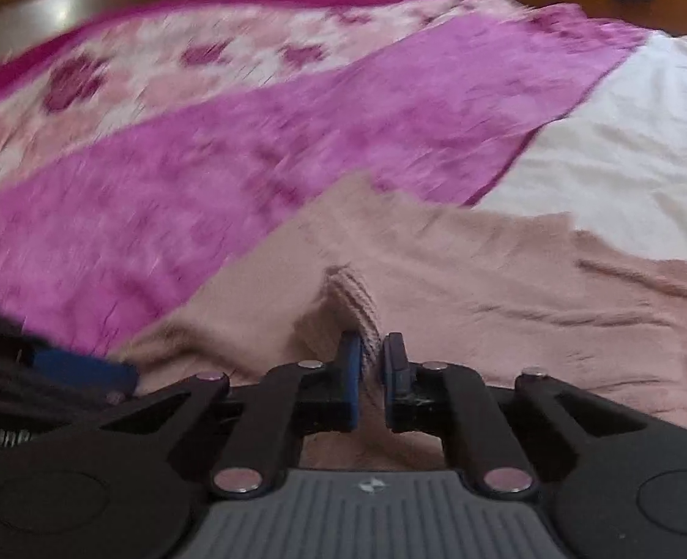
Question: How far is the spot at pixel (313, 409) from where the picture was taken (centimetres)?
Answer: ~9.2 cm.

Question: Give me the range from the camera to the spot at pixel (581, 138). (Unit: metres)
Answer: ~0.400 m.

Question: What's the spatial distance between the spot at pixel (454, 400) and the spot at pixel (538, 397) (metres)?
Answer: ~0.016 m.

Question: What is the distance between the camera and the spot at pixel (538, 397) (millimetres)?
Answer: ~80 mm.

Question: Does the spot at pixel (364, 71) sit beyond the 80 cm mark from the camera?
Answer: No.

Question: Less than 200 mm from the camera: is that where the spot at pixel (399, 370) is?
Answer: Yes.

